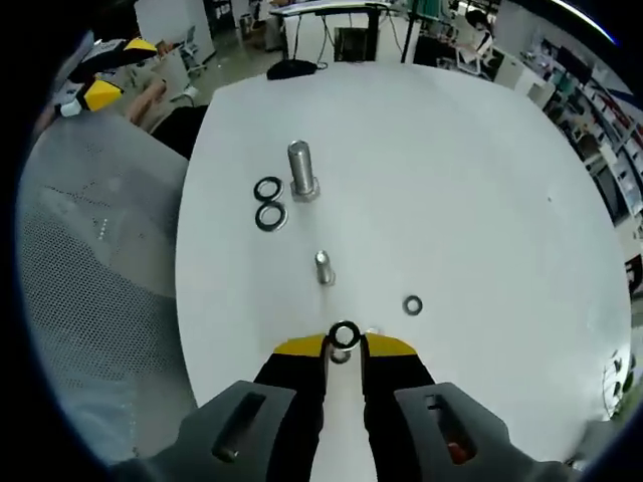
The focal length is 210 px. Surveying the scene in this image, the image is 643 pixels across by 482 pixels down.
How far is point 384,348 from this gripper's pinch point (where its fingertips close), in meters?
0.043

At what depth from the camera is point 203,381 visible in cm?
14.7

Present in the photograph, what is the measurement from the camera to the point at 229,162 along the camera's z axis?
25.1 cm

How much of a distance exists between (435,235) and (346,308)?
0.393 ft

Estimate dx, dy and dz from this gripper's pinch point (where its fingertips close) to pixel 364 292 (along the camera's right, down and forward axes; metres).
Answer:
(0.014, -0.009, 0.059)

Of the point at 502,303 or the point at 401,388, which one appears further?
the point at 502,303

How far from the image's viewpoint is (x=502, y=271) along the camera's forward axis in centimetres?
19.2

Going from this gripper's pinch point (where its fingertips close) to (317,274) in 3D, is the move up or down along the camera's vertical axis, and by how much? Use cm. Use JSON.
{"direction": "up", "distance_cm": 2.7}

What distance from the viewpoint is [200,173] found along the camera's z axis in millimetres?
246

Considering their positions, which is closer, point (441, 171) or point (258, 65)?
point (441, 171)

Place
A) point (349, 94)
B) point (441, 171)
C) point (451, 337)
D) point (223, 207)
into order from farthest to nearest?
point (349, 94), point (441, 171), point (223, 207), point (451, 337)

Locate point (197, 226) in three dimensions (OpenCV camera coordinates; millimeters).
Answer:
(-165, -18, 213)

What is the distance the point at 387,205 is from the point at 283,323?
15.8 cm

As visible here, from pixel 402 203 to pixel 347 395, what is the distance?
0.657ft

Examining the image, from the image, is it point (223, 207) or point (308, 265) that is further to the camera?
point (223, 207)

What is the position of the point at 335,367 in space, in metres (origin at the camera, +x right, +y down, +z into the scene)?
(-0.001, 0.109, 0.161)

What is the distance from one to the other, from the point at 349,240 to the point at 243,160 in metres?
0.180

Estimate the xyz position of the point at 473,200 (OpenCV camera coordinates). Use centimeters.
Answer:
(17.5, -5.2, 22.8)

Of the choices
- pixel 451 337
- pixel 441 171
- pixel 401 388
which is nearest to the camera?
pixel 401 388

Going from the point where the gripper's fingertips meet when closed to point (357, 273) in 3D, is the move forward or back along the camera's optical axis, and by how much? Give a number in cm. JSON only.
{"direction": "forward", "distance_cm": 6.5}

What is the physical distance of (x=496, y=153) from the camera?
0.271 metres

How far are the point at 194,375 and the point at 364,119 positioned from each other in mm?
394

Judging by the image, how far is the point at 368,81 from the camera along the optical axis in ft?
1.118

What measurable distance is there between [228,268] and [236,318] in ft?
0.169

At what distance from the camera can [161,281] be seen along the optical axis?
7.57 inches

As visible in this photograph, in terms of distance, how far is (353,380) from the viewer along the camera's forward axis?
15.6 cm

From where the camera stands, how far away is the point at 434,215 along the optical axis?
0.218m
